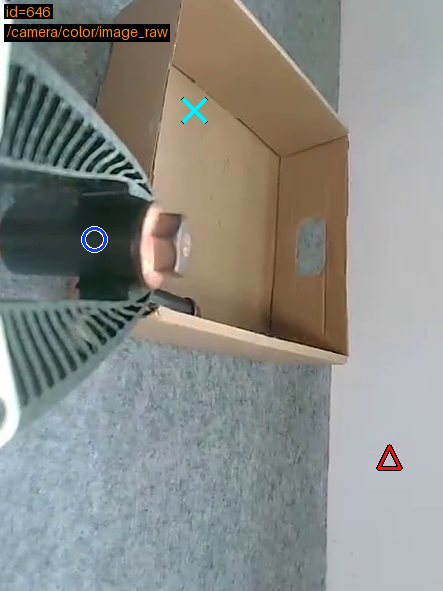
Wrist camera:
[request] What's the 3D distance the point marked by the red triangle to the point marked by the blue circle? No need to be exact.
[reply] 37 centimeters.
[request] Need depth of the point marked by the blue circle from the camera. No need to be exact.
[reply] 11 centimeters.
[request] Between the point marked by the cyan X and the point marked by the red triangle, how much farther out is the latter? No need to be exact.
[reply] 8 centimeters.
